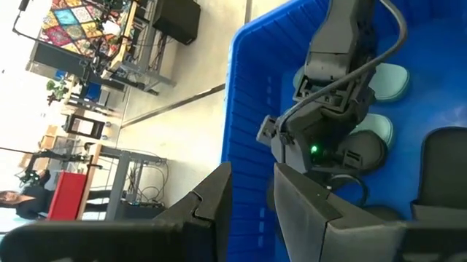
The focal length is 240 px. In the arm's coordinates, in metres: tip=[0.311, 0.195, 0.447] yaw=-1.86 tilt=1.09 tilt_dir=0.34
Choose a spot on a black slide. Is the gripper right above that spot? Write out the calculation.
Black slide: at (440, 204)
Where the gripper would land: (451, 223)
Offset right in the picture ≈ -0.003 m
Offset up in the picture ≈ 0.029 m
Picture right, in the arm's axes = (cos(yaw), sin(yaw)) = (cos(-1.86), sin(-1.86)) = (-0.285, -0.958)
Picture up, in the arm's axes = (-sin(yaw), cos(yaw)) = (0.958, -0.285)
Move = offset right × picture right + offset up × picture up = -0.003 × (-0.285, -0.958) + 0.029 × (0.958, -0.285) = (0.029, -0.005) m
Target = tip + move = (0.311, 0.195) + (0.029, -0.005) = (0.340, 0.190) m
Length of the move = √(0.029² + (-0.005)²) = 0.029 m
Lined up (within 0.02 m)? 0.029 ≥ 0.02, so no
